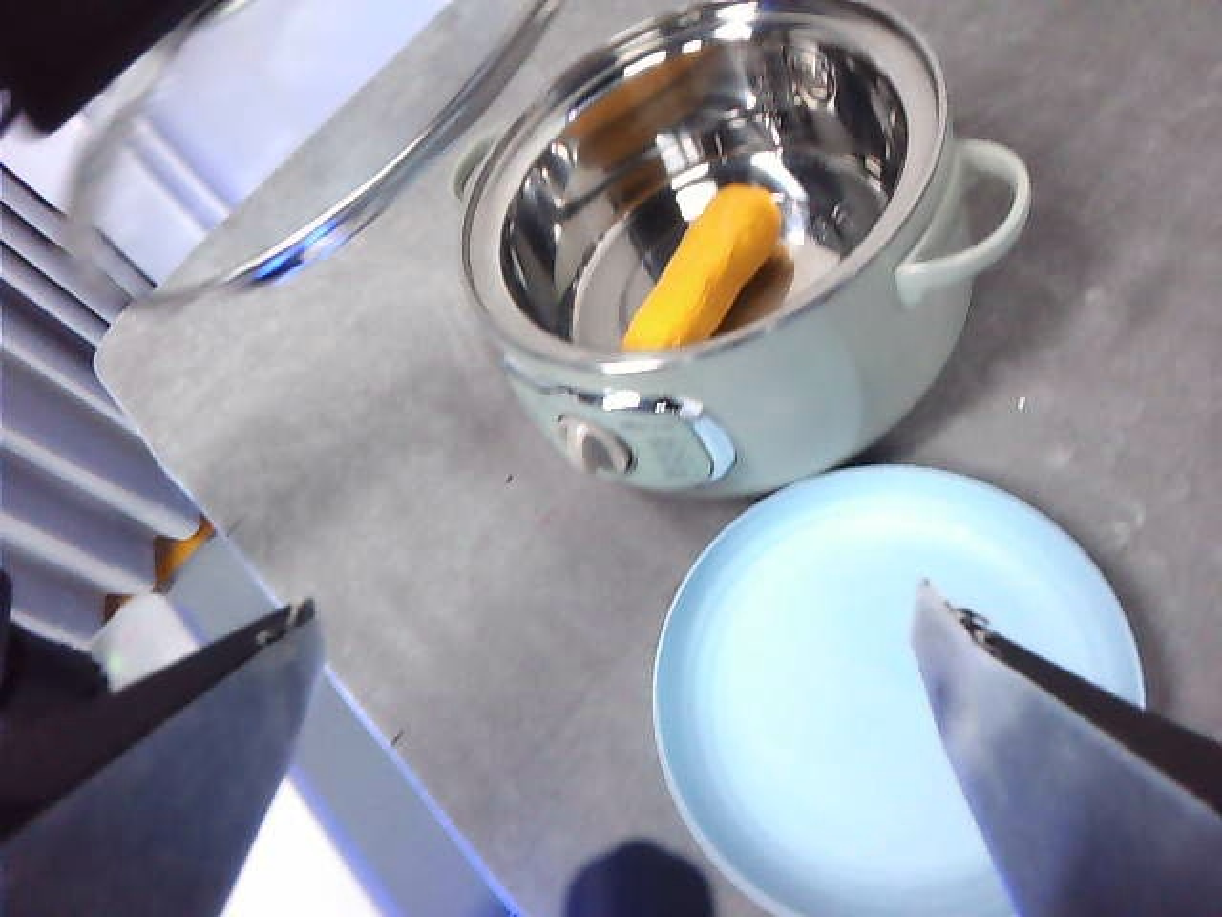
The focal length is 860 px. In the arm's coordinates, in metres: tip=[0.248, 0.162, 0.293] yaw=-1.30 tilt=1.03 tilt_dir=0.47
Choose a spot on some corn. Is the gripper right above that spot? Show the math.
Corn: at (707, 268)
Spot straight below the gripper: (834, 902)
Gap right in the image ≈ -0.015 m
Gap up in the image ≈ 0.274 m
Image right, in the arm's axes = (cos(yaw), sin(yaw)) = (cos(-1.30), sin(-1.30)) = (0.267, -0.964)
Image up, in the arm's axes = (-sin(yaw), cos(yaw)) = (0.964, 0.267)
Move = gap right · image right + gap up · image up = -0.015 · (0.267, -0.964) + 0.274 · (0.964, 0.267) = (0.260, 0.088) m
Goal = tip + move = (0.248, 0.162) + (0.260, 0.088) = (0.508, 0.250) m
Distance to move = √(0.260² + 0.088²) = 0.274 m
Lined up (within 0.02 m)? 0.274 ≥ 0.02, so no
